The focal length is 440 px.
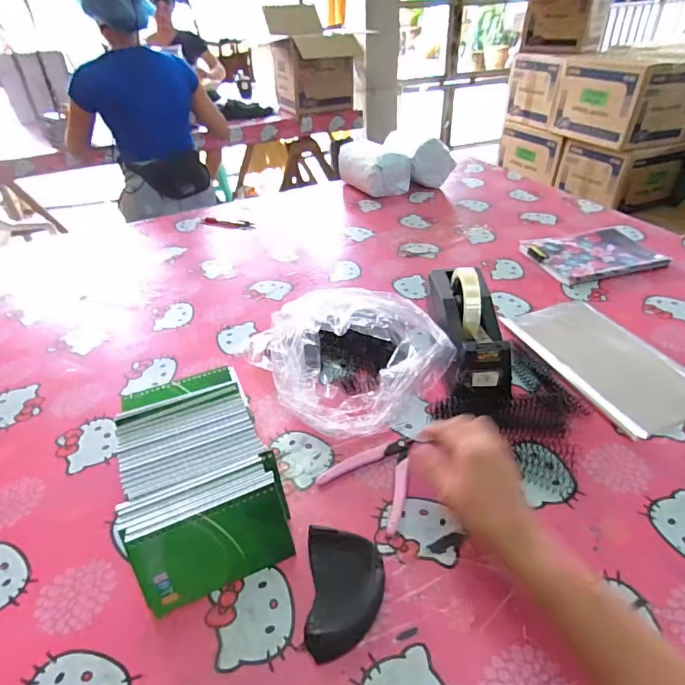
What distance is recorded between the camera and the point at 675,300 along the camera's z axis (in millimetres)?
716

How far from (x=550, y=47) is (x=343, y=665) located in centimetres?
250.1

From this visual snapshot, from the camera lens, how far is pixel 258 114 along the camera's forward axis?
204.0 cm

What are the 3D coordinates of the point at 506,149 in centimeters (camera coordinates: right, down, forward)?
(85.8, -101.1, 232.8)

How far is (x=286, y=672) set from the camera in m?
0.356

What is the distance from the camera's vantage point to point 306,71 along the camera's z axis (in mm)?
1851

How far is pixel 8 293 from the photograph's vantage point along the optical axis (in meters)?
0.853

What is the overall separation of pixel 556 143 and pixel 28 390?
7.438 feet

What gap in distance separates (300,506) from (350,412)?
123mm

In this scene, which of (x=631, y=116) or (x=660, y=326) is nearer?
(x=660, y=326)

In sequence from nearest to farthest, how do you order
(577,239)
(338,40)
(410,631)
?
(410,631) < (577,239) < (338,40)

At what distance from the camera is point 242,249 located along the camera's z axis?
948 millimetres

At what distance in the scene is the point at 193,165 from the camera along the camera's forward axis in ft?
5.237

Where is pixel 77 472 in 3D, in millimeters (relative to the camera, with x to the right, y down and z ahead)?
(-308, 151, 518)

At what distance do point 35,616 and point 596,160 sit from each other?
226.4cm

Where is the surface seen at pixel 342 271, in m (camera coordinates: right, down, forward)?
(0.000, -0.137, 0.856)

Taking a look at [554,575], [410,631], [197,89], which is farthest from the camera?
[197,89]

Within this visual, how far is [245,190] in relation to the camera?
2700mm

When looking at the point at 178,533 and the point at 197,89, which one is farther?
the point at 197,89

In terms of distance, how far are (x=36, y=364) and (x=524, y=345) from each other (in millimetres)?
724

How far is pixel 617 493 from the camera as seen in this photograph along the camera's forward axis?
0.460 metres

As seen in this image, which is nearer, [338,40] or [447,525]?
[447,525]

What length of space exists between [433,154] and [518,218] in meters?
0.280
